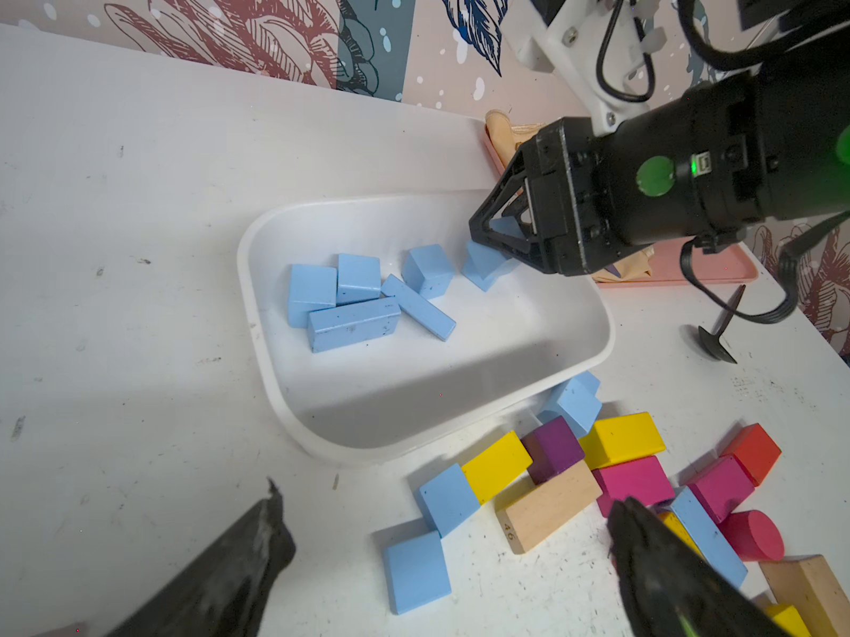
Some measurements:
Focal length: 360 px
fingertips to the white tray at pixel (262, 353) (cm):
12.2
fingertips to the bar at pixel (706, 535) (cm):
26.9
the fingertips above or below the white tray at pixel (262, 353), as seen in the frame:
below
